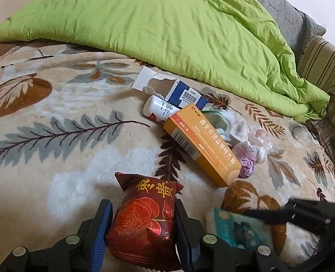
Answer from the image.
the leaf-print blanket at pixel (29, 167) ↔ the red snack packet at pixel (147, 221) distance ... 0.129 m
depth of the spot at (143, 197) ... 0.101 m
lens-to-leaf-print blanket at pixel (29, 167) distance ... 0.136 m
